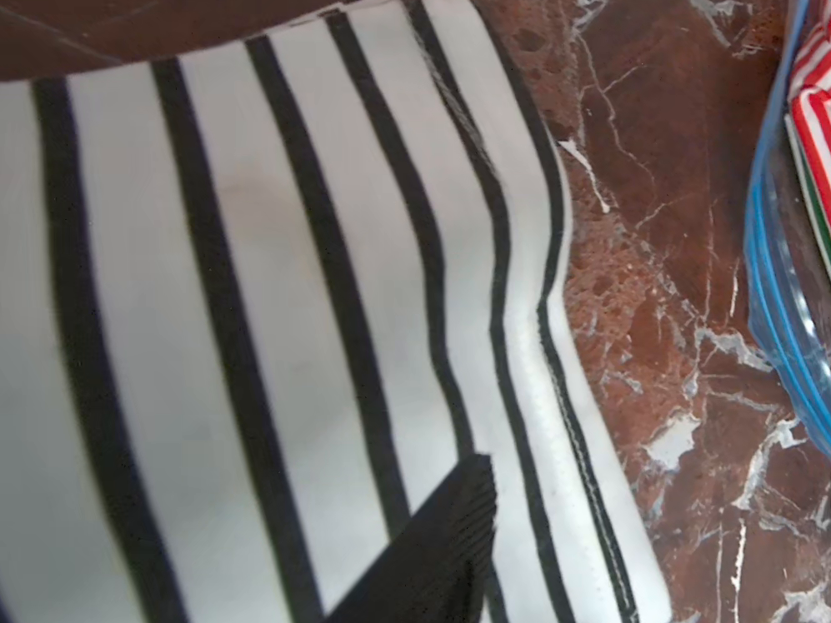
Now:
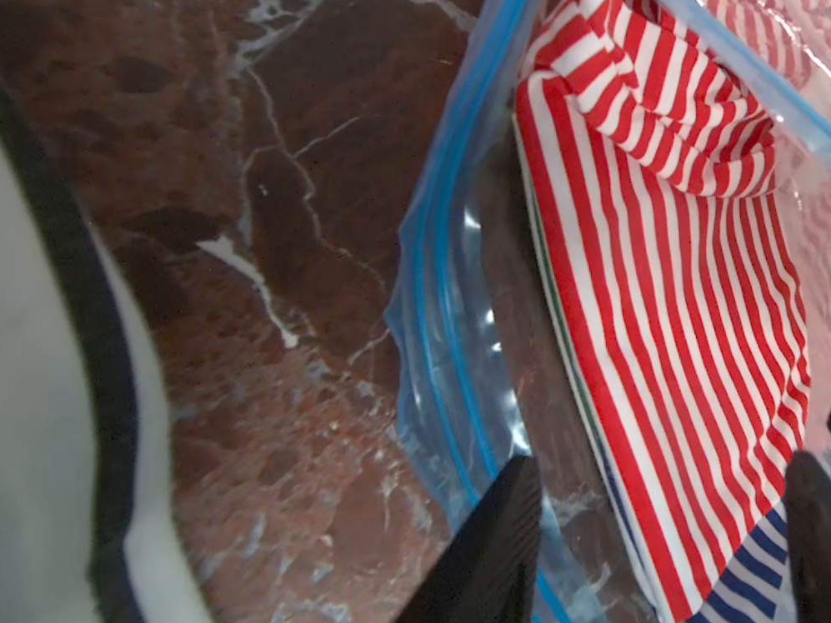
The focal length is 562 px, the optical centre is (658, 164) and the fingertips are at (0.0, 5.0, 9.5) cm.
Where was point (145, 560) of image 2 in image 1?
[554, 314]
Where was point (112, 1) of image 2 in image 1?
out of view
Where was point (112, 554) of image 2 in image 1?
[544, 301]
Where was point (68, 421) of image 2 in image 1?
[541, 219]
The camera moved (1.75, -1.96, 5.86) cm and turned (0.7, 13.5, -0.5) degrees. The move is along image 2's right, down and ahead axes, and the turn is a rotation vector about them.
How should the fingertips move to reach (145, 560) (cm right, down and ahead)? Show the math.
Match in image 1: (554, 314)
Lens distortion: small
Corrected for the turn = (554, 314) rotated by (-0.7, -13.5, 0.5) degrees = (406, 332)
Shift in x = 406 - 145 = 261 px
Pixels from centre = 406 - 658 = -252 px
Depth = (focal length * move right - pixels from centre * move ahead) / shift = (562 * 1.75 - (-252) * 5.86) / 261 = (983.5 - (-1476.72)) / 261 = 2460.22 / 261 = 9.4 cm
Right of the camera ≈ -8.7 cm
Down from the camera ≈ 6.3 cm
From the fingertips = (right, down, depth) - fingertips = (-8.7, 6.3, 9.4) - (0.0, 5.0, 9.5) = (-8.7, 1.3, -0.1) cm
Would the fingertips close on that exact spot? no
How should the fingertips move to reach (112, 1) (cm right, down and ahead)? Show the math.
Match in image 1: out of view, so can't triangulate
Depth by eye ≈ 10.6 cm
Right of the camera ≈ -10.4 cm
Down from the camera ≈ -2.9 cm
From the fingertips = (right, down, depth) - fingertips = (-10.4, -2.9, 10.6) - (0.0, 5.0, 9.5) = (-10.4, -7.9, 1.1) cm
Would the fingertips close on that exact spot? no
